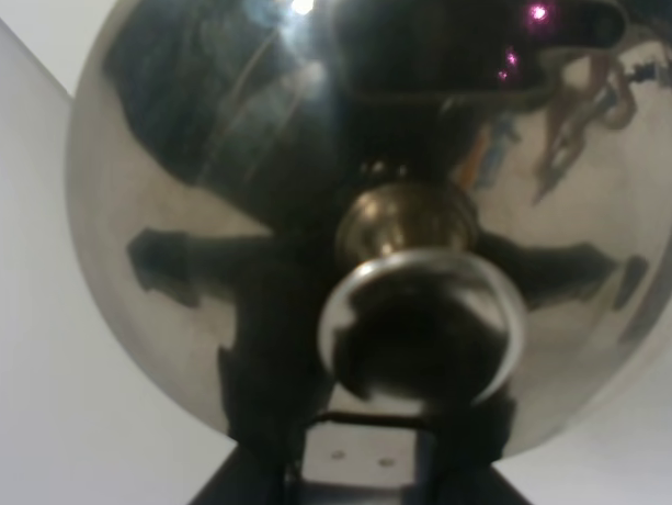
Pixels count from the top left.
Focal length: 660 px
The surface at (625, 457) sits 241 mm from the camera.
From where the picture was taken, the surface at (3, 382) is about 308 mm away.
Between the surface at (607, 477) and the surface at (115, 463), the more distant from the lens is the surface at (115, 463).
